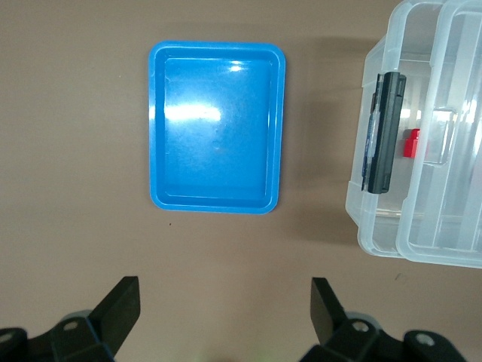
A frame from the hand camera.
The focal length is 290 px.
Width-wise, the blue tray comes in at 265 mm.
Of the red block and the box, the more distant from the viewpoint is the red block.
